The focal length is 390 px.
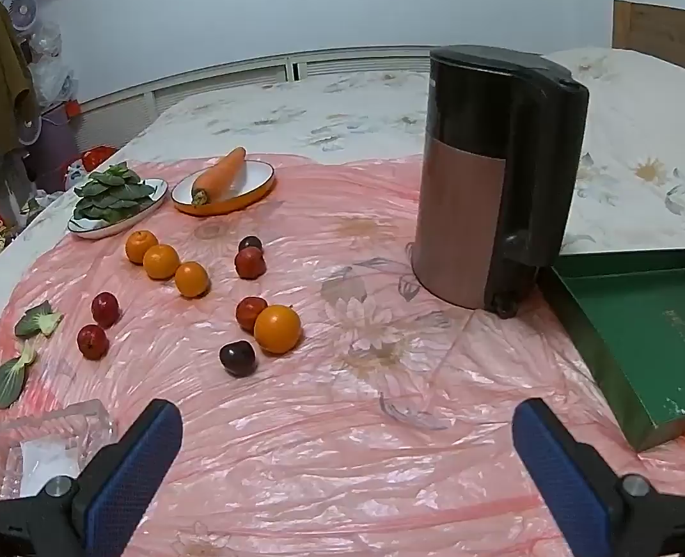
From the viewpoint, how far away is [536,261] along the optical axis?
27.5cm

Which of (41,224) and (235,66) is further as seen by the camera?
(235,66)

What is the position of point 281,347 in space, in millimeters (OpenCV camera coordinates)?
(-50, 57, 319)

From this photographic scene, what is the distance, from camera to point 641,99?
2.181ft

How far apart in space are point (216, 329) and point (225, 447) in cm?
13.3

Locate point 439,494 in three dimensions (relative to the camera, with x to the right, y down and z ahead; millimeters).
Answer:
(58, 129, 204)

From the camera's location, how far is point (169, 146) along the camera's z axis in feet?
2.820

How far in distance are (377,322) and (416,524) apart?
0.609ft

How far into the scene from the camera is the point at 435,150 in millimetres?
328

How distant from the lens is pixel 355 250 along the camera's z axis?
443 millimetres

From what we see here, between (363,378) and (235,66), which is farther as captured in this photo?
(235,66)

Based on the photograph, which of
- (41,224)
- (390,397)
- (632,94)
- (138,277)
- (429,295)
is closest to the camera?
(390,397)

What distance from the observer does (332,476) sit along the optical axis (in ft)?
0.729

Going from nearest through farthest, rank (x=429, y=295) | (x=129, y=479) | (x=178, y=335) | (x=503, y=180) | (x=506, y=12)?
1. (x=129, y=479)
2. (x=503, y=180)
3. (x=178, y=335)
4. (x=429, y=295)
5. (x=506, y=12)

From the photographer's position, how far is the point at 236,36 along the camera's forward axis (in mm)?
1705

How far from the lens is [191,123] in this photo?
1020mm

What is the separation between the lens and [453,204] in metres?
0.336

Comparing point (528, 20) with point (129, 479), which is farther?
point (528, 20)

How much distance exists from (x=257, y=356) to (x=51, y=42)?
7.789 feet

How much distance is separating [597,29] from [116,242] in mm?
2507

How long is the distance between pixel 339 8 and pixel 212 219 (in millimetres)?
1690

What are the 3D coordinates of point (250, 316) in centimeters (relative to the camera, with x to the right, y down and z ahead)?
(-8.1, 3.3, 34.0)

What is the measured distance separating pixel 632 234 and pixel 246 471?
1.766 ft
